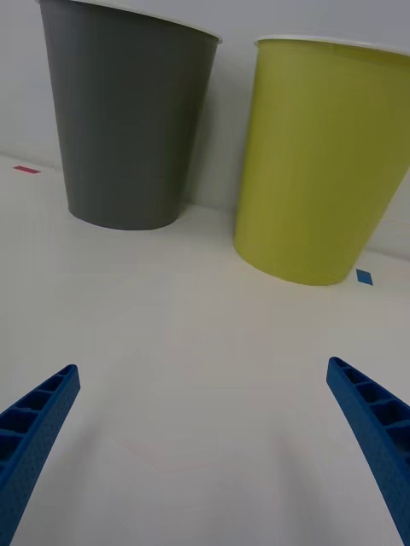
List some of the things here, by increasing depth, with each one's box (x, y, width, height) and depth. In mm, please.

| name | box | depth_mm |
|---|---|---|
| yellow-green paper cup | [234, 37, 176, 248] | 305 |
| dark gray paper cup | [40, 0, 180, 229] | 338 |

